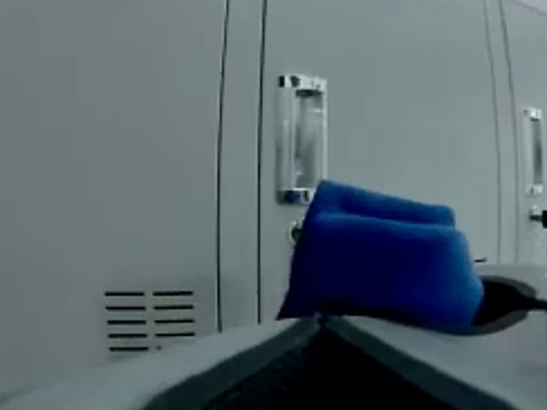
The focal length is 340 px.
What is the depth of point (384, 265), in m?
0.128
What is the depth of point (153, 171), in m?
0.234
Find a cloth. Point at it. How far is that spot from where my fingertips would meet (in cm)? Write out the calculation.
Where the fingertips would meet: at (346, 316), depth ≈ 11.0 cm
Cloth: at (375, 256), depth ≈ 12.9 cm
Forward = object depth - fingertip depth = 12.9 - 11.0 = 1.9 cm
Right of the fingertips ≈ 1.2 cm
Down from the fingertips ≈ -1.6 cm
Distance = sqrt(forward^2 + right^2 + down^2) = sqrt(1.9^2 + 1.2^2 + (-1.6)^2) = 2.8 cm
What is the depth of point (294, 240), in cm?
26.6
